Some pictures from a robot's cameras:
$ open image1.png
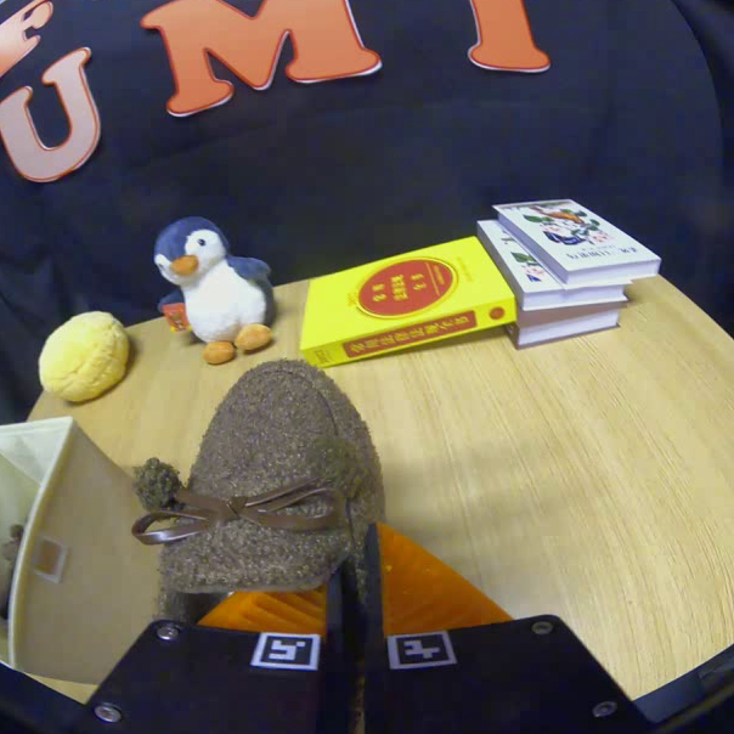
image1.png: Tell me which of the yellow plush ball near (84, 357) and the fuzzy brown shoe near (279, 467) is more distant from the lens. The yellow plush ball is further away.
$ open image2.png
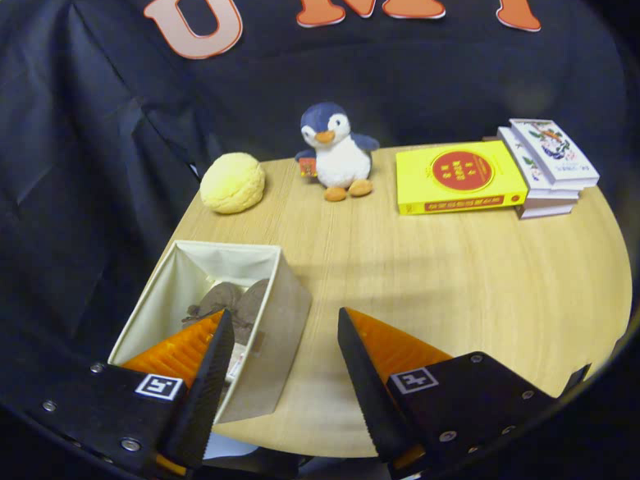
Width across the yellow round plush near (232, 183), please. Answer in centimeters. Close to 14.9 centimetres.
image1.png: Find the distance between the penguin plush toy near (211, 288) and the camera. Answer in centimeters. Roughly 50.6 centimetres.
